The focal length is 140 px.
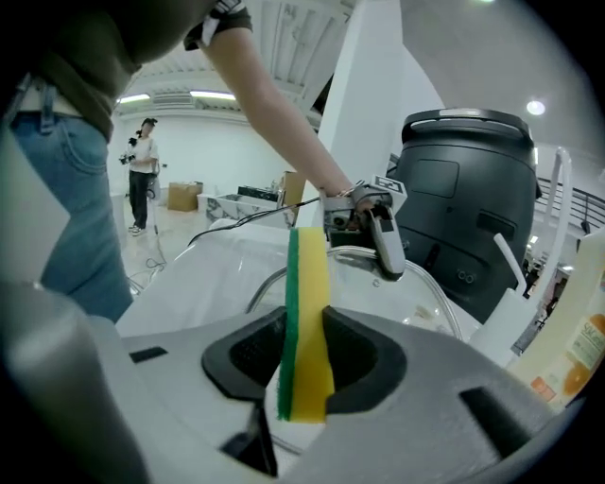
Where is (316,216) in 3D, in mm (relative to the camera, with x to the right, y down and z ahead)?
(42, -72, 462)

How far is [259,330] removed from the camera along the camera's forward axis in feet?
0.226

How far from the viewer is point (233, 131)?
285.7 centimetres

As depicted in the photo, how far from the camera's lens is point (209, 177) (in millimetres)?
2984

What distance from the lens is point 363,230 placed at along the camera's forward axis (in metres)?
0.234

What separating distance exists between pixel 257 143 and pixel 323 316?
13.036 ft

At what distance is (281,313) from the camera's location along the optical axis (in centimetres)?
9.5

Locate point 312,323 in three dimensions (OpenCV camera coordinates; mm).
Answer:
(7, 65, 98)

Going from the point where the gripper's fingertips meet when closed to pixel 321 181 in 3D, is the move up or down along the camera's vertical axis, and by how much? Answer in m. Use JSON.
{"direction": "up", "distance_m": 0.157}

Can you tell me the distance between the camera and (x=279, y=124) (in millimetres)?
195

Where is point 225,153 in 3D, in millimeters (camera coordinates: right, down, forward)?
(-1919, -2078, 2945)

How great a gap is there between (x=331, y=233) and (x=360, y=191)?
0.085 m

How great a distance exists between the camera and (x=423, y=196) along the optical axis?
38.2cm

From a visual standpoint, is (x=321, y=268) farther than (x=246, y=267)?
No

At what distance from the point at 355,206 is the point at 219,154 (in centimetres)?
399.5

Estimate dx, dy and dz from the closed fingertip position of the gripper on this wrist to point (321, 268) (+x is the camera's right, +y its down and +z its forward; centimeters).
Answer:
(2.1, -2.9, 0.3)

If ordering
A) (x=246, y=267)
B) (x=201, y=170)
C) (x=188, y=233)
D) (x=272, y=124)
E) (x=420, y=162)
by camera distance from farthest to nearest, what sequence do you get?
(x=201, y=170)
(x=188, y=233)
(x=420, y=162)
(x=246, y=267)
(x=272, y=124)

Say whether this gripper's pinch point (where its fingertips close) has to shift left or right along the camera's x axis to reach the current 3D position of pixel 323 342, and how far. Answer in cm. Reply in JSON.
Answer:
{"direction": "right", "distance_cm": 2.3}

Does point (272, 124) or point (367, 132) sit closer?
point (272, 124)

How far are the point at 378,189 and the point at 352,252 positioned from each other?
0.115 m

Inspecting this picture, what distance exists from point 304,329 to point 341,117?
55.4 cm

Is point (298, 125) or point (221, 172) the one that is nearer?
point (298, 125)

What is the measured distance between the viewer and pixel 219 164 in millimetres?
2972

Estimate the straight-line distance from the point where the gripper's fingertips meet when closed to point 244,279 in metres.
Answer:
0.160

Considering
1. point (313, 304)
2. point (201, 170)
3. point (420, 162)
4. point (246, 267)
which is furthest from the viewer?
point (201, 170)

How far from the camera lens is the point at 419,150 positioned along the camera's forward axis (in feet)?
1.265

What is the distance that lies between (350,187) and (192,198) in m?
3.547
